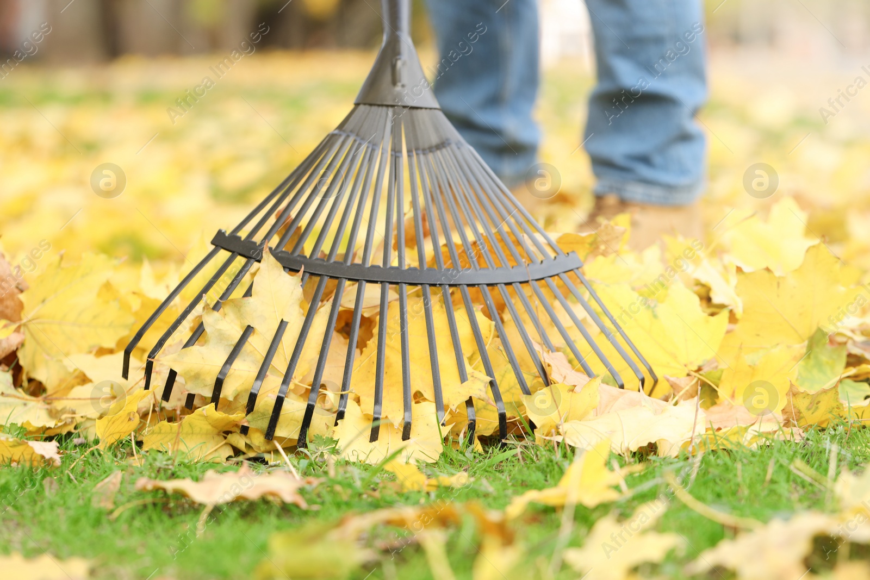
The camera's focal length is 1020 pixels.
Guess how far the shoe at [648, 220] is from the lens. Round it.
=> 114 centimeters
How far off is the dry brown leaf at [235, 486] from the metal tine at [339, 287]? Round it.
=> 17 centimeters
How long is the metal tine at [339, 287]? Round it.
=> 25 centimeters
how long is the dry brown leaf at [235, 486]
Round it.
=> 12 centimeters
